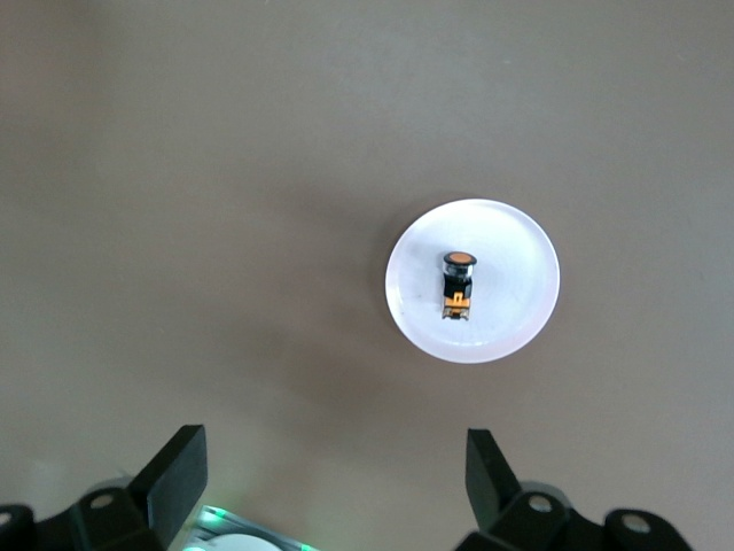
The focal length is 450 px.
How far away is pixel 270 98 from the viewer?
1.504 feet

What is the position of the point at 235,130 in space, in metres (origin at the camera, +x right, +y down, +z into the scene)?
(-0.143, -0.157, 0.471)

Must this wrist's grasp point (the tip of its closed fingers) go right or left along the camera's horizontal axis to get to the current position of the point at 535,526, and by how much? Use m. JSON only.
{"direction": "right", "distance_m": 0.047}

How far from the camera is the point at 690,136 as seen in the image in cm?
43.4

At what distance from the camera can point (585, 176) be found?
45.4 centimetres

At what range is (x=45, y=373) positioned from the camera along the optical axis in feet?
1.913

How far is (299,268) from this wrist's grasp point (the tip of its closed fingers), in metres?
0.360

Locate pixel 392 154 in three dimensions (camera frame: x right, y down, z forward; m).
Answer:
(0.024, -0.129, 0.464)

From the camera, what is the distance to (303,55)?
1.456ft

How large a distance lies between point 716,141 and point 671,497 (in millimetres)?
430

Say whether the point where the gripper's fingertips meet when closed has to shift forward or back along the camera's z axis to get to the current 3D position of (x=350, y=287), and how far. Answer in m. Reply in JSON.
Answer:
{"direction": "forward", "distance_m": 0.348}

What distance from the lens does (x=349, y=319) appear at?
0.524m

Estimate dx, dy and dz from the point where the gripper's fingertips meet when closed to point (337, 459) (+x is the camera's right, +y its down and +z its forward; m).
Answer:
(-0.031, 0.180, 0.417)

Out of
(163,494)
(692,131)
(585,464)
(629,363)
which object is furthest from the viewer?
(585,464)

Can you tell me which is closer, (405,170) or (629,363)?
(405,170)

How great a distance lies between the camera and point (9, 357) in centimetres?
58.0

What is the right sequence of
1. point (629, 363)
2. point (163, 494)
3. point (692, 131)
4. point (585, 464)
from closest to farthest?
point (163, 494) → point (692, 131) → point (629, 363) → point (585, 464)

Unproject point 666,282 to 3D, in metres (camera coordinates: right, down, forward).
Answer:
(0.323, 0.006, 0.478)

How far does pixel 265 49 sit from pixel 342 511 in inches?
22.70

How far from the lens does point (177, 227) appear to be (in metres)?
0.508

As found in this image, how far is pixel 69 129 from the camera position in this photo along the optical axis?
0.486m

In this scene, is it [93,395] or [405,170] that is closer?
[405,170]

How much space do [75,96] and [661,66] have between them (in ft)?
1.966

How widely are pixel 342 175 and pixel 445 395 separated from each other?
0.947 feet

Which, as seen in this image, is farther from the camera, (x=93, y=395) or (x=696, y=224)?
(x=93, y=395)

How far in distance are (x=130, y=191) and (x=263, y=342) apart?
23.1 centimetres
